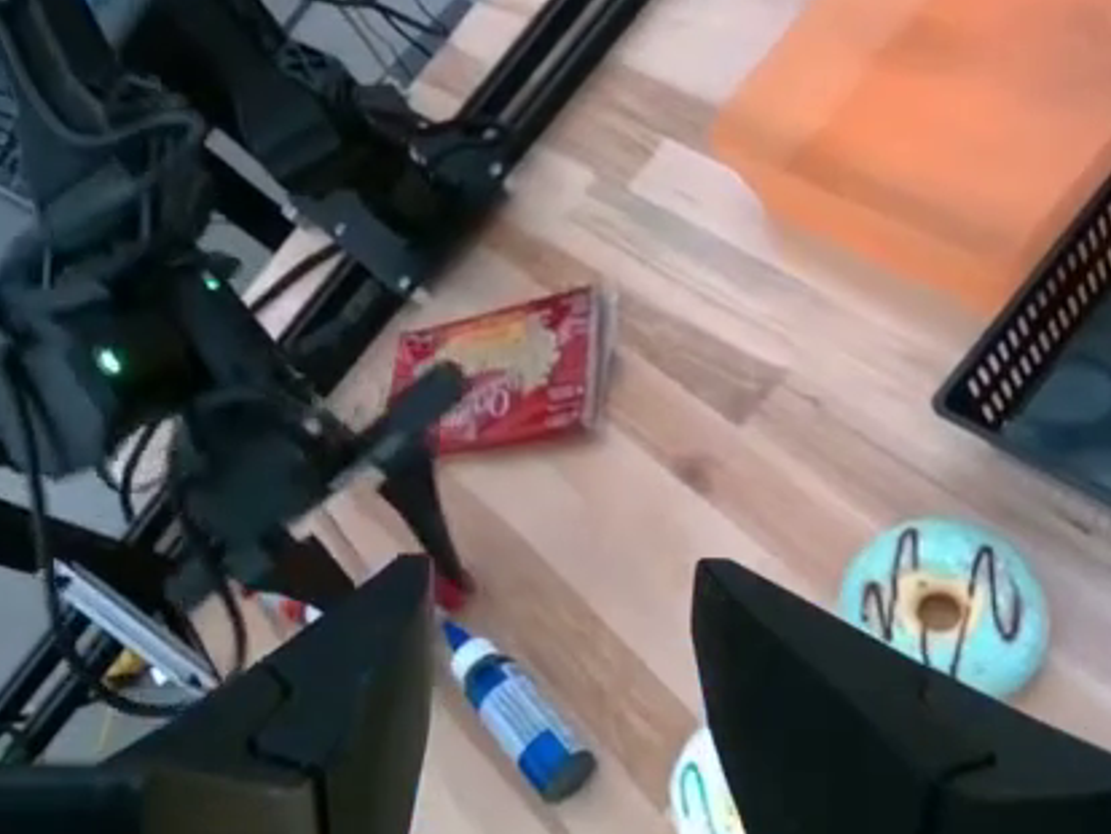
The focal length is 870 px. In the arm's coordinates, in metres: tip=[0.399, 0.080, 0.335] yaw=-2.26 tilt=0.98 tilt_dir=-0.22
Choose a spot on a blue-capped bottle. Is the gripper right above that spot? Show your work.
Blue-capped bottle: at (532, 736)
Going straight down, the gripper lands at: (973, 803)
Offset right in the image ≈ -0.192 m
Offset up in the image ≈ 0.038 m
Image right, in the arm's axes = (cos(yaw), sin(yaw)) = (cos(-2.26), sin(-2.26)) = (-0.636, -0.772)
Image up, in the arm's axes = (-sin(yaw), cos(yaw)) = (0.772, -0.636)
Move = offset right · image right + offset up · image up = -0.192 · (-0.636, -0.772) + 0.038 · (0.772, -0.636) = (0.151, 0.124) m
Goal = tip + move = (0.399, 0.080) + (0.151, 0.124) = (0.550, 0.204) m
Length of the move = √(0.151² + 0.124²) = 0.195 m
Lined up (within 0.02 m)? 0.195 ≥ 0.02, so no
